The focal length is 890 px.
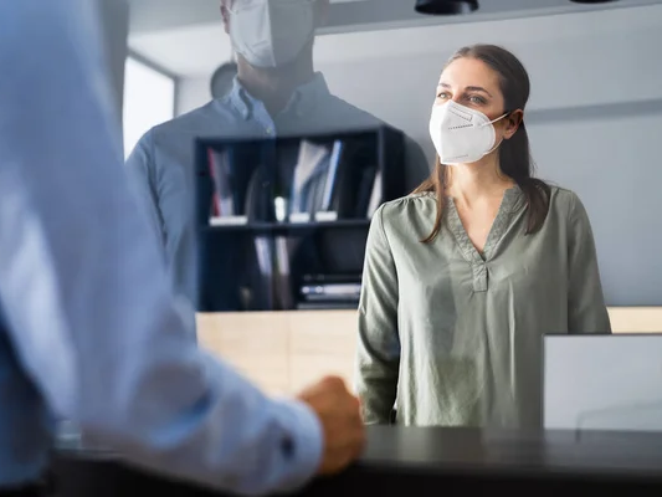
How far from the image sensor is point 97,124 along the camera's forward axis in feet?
1.95

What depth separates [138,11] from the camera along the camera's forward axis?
2.01 m

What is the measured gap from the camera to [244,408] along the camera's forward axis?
658mm

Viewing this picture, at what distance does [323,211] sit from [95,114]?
4.00ft

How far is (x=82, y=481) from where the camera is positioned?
0.94m

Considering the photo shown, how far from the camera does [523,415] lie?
145cm

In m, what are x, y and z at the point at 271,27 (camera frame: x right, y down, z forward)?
(-0.12, -0.46, 1.87)

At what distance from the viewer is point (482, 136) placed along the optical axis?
5.30 feet

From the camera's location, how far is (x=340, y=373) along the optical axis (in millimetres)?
1694

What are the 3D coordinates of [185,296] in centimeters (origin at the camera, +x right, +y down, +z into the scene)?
(-31, 10, 188)

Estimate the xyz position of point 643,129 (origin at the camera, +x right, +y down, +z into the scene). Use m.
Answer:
(0.55, -0.21, 1.59)

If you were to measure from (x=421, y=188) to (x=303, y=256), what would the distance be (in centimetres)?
30

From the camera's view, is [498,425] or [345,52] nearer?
[498,425]

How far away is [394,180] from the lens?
1723 mm

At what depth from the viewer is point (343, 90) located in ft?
5.86

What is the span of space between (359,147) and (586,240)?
0.48 metres

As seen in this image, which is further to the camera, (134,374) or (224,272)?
(224,272)

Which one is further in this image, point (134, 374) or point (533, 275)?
point (533, 275)

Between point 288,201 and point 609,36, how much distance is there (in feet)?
2.26

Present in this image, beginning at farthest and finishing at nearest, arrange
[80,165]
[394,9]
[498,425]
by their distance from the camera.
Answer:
[394,9]
[498,425]
[80,165]

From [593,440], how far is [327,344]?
2.35 feet

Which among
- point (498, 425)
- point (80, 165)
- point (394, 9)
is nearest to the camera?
point (80, 165)

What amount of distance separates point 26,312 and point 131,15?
1565 millimetres
